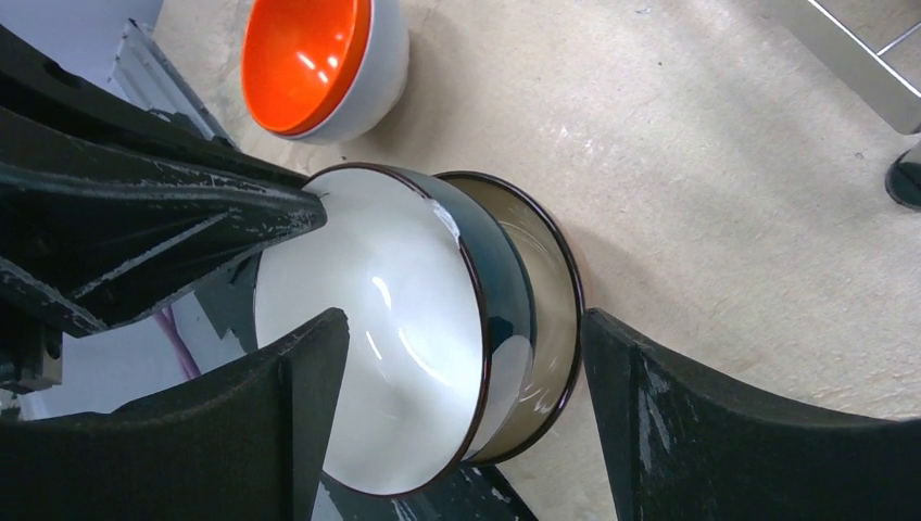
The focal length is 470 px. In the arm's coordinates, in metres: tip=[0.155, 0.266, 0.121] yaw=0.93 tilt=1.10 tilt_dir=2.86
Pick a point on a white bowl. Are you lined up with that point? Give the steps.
White bowl: at (375, 91)
Where the gripper would land if it went straight down: (590, 314)
Offset right in the image ≈ -0.103 m
Offset up in the image ≈ 0.124 m
Image right, in the arm's axes = (cos(yaw), sin(yaw)) = (cos(0.93), sin(0.93)) = (0.598, 0.802)
Image up, in the arm's axes = (-sin(yaw), cos(yaw)) = (-0.802, 0.598)
Move = offset right · image right + offset up · image up = -0.103 · (0.598, 0.802) + 0.124 · (-0.802, 0.598) = (-0.161, -0.008) m
Goal = tip + move = (0.155, 0.266) + (-0.161, -0.008) = (-0.006, 0.258) m
Length of the move = √((-0.161)² + (-0.008)²) = 0.161 m
Lined up (within 0.02 m)? 0.161 ≥ 0.02, so no
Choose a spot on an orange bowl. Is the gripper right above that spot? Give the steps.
Orange bowl: at (305, 42)
Where the gripper would land if it went straight down: (590, 314)
Offset right in the image ≈ -0.165 m
Offset up in the image ≈ 0.174 m
Image right, in the arm's axes = (cos(yaw), sin(yaw)) = (cos(0.93), sin(0.93)) = (0.598, 0.802)
Image up, in the arm's axes = (-sin(yaw), cos(yaw)) = (-0.802, 0.598)
Move = offset right · image right + offset up · image up = -0.165 · (0.598, 0.802) + 0.174 · (-0.802, 0.598) = (-0.238, -0.028) m
Goal = tip + move = (0.155, 0.266) + (-0.238, -0.028) = (-0.083, 0.238) m
Length of the move = √((-0.238)² + (-0.028)²) = 0.240 m
Lined up (within 0.02 m)? 0.240 ≥ 0.02, so no
